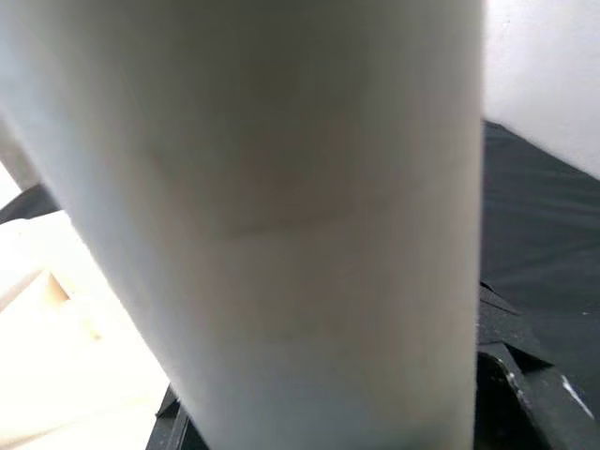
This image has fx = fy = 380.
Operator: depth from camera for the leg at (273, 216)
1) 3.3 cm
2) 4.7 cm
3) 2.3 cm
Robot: 2
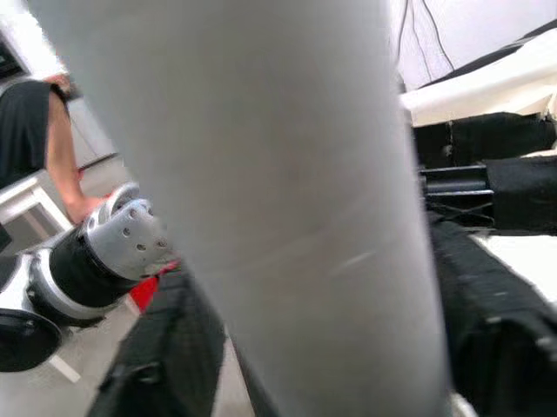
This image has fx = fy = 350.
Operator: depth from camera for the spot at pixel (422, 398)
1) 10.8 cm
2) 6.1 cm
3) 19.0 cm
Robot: 2
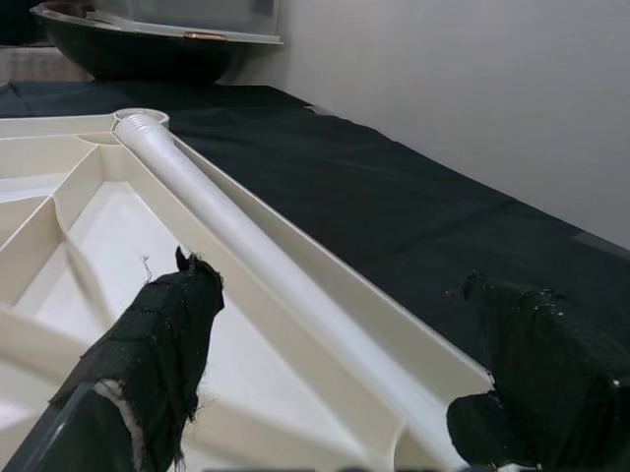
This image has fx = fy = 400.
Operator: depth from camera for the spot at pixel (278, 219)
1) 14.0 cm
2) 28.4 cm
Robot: 2
